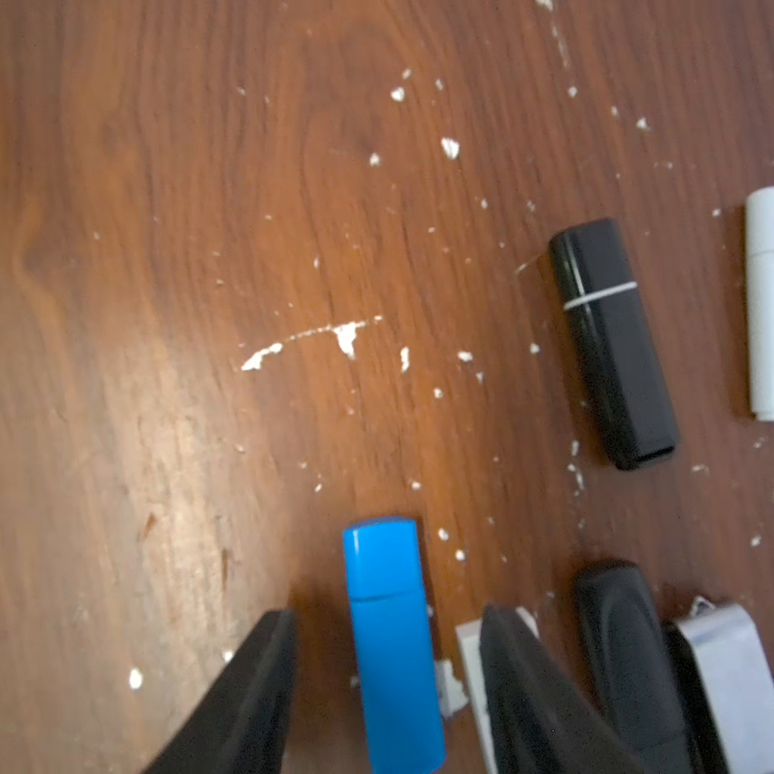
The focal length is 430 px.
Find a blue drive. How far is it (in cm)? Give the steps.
Position in the image: (382, 544)
Edge pixels: (356, 652), (431, 643)
Size in pixels = √((431 − 356)² + (652 − 643)²) = 76 px
Actual size ≈ 1.8 cm
Distance from the camera = focal length × actual size / size in pixels = 430 × 1.8 / 76 = 10.2 cm
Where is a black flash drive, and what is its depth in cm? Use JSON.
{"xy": [597, 283], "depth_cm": 10.9}
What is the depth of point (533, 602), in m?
0.110
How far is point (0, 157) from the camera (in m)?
0.109
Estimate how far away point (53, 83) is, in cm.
11.2
